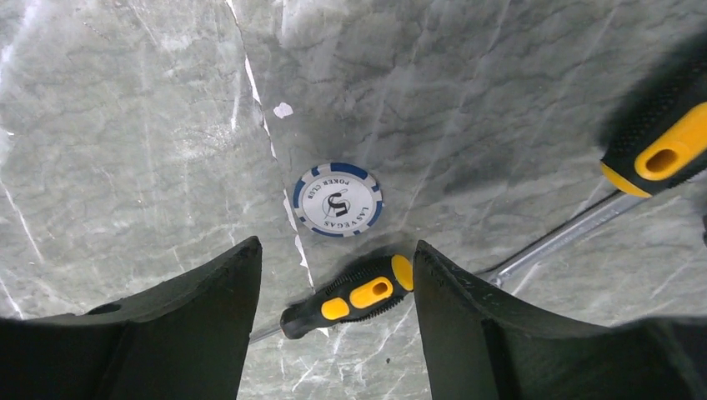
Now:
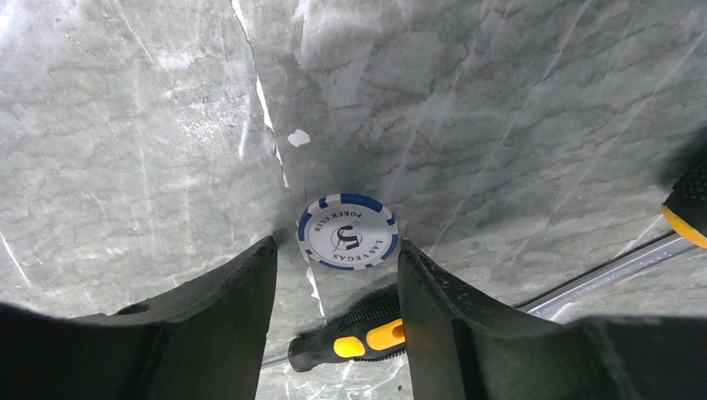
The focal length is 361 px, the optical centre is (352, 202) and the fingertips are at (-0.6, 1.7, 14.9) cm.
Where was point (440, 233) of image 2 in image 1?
[412, 197]
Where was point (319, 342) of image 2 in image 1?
[309, 308]
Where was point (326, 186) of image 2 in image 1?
[308, 154]
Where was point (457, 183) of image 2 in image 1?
[423, 149]
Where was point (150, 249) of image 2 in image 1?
[153, 221]
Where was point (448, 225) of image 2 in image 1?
[419, 190]
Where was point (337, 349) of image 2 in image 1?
[324, 312]
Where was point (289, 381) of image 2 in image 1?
[284, 356]
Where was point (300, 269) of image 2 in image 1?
[289, 237]
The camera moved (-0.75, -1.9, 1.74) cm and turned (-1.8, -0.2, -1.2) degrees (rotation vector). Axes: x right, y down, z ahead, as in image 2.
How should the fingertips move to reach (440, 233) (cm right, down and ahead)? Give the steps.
Match in image 1: (412, 197)
Lens distortion: small
Corrected for the turn = (412, 197) rotated by (1.8, 0.2, 1.2) degrees = (414, 187)
Parallax in y = 187 − 233 = -46 px
Pixels from centre = 187 − 202 = -15 px
Depth = (focal length × move down − pixels from centre × move ahead) / parallax = (361 × (-1.9) − (-15) × 1.74) / (-46) = (-685.9 − (-26.1)) / (-46) = -659.8 / (-46) = 14.3 cm
Right of the camera = (x − centre x) × depth / focal length = (440 − 352) × 14.3 / 361 = 3.5 cm
Down from the camera = (y − centre y) × depth / focal length = (233 − 202) × 14.3 / 361 = 1.2 cm
Offset = (right, down, depth) − fingertips = (3.5, 1.2, 14.3) − (-0.6, 1.7, 14.9) = (4.1, -0.5, -0.6) cm
Between the fingers? maybe
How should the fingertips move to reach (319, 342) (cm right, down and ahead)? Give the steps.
Match in image 1: (309, 308)
Lens distortion: small
Corrected for the turn = (309, 308) rotated by (1.8, 0.2, 1.2) degrees = (309, 295)
Parallax in y = 295 − 342 = -47 px
Pixels from centre = 295 − 202 = 93 px
Depth = (focal length × move down − pixels from centre × move ahead) / parallax = (361 × (-1.9) − 93 × 1.74) / (-47) = (-685.9 − 161.82) / (-47) = -847.72 / (-47) = 18.0 cm
Right of the camera = (x − centre x) × depth / focal length = (319 − 352) × 18.0 / 361 = -1.6 cm
Down from the camera = (y − centre y) × depth / focal length = (342 − 202) × 18.0 / 361 = 7.0 cm
Offset = (right, down, depth) − fingertips = (-1.6, 7.0, 18.0) − (-0.6, 1.7, 14.9) = (-1.0, 5.3, 3.1) cm
Between the fingers? no
